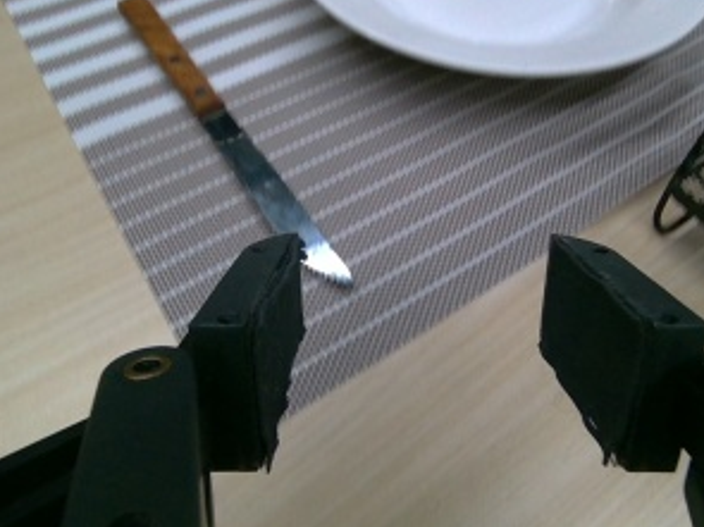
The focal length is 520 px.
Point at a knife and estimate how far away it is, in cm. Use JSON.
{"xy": [285, 213], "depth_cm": 20.5}
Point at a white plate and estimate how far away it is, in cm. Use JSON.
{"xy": [530, 20], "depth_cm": 26.4}
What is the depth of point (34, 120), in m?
0.235
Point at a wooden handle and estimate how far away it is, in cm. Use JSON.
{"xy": [137, 10], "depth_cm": 26.3}
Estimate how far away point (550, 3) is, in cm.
27.1
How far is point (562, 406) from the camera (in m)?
0.172
